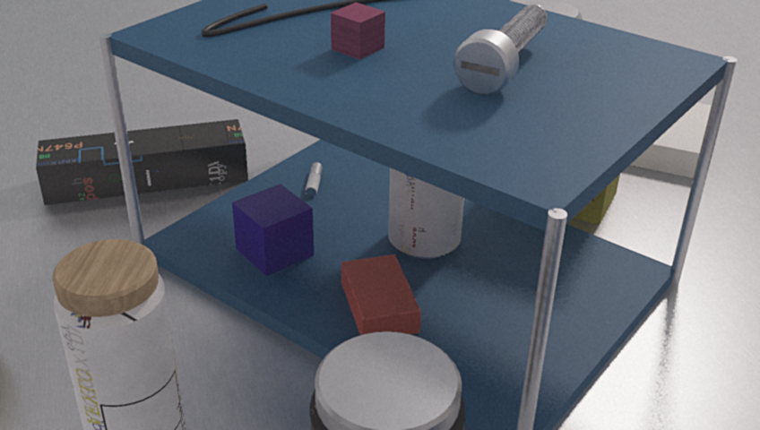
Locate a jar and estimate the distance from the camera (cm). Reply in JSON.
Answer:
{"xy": [117, 337], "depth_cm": 49.4}

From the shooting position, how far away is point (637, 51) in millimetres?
629

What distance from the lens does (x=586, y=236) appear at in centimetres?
75.6

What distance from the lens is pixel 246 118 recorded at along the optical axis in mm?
952

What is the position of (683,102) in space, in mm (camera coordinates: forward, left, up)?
(566, -193, 71)

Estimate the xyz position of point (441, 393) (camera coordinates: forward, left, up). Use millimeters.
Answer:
(430, -30, -86)

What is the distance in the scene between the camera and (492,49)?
0.545m

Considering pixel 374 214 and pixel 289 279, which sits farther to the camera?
pixel 374 214

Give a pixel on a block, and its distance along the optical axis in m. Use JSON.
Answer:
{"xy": [380, 296], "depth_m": 0.651}

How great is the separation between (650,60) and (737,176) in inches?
12.15

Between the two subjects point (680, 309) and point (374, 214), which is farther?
point (374, 214)

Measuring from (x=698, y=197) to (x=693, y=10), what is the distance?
655mm

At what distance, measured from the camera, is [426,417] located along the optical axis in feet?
1.367

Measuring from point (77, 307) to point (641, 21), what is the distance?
93.8 centimetres

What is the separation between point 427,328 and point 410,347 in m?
0.200

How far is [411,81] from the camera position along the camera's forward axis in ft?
1.912

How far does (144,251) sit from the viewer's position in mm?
515

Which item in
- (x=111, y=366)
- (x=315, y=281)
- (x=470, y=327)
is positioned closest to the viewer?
(x=111, y=366)

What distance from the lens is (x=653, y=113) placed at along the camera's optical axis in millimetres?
550
